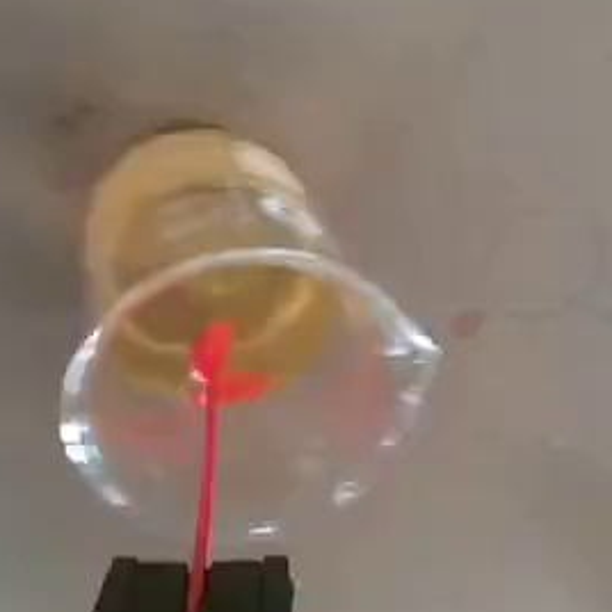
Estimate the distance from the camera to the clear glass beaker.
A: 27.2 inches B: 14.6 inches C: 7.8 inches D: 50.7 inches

C

